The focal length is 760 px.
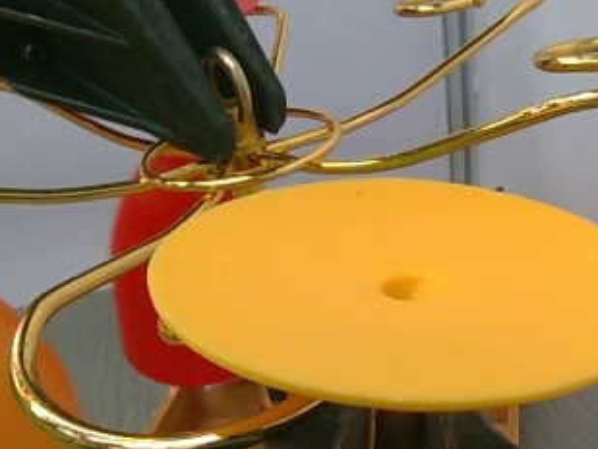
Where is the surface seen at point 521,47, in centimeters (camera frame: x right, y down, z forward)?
(22.2, -17.7, 75.0)

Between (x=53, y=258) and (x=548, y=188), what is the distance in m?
0.542

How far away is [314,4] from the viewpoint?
83.6 cm

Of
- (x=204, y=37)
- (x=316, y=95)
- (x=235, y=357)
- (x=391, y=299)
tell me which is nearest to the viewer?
(x=235, y=357)

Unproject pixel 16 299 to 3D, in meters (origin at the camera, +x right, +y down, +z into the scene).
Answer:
(-0.310, 0.085, 0.891)

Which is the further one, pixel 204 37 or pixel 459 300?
pixel 204 37

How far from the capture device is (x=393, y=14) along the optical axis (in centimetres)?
85.5

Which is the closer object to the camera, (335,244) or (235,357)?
(235,357)

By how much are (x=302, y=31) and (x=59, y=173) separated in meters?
0.300

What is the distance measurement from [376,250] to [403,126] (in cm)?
80.3

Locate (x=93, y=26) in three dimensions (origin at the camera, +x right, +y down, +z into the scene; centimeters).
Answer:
(-5.4, -5.2, 21.6)

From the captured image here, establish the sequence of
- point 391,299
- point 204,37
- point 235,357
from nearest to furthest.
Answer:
point 235,357 → point 391,299 → point 204,37

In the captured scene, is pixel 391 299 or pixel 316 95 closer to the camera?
pixel 391 299

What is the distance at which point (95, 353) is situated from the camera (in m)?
0.744

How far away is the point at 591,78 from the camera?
2.089ft

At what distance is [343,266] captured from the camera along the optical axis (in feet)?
0.387

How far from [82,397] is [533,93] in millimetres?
508

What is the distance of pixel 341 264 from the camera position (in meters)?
0.119

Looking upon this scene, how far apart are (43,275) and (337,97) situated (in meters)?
0.383

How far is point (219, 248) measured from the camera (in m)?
0.124

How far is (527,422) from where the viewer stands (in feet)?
1.822

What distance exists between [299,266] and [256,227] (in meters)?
0.016

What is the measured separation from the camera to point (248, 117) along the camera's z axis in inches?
8.39
